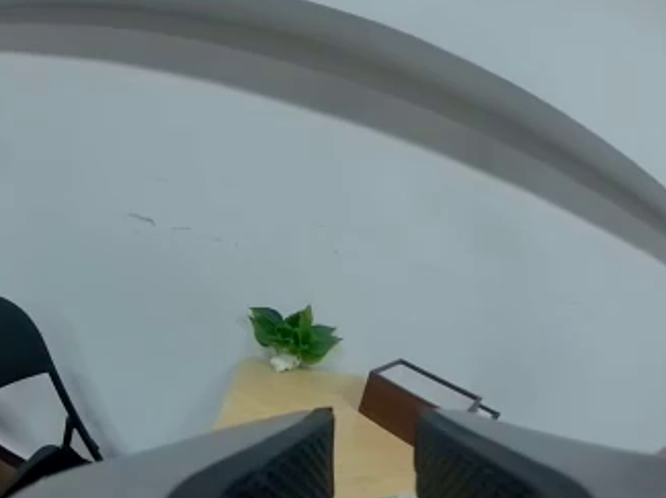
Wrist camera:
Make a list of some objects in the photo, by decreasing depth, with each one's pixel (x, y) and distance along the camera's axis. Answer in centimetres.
small green plant: [296, 341]; 65.7 cm
brown box: [396, 394]; 56.0 cm

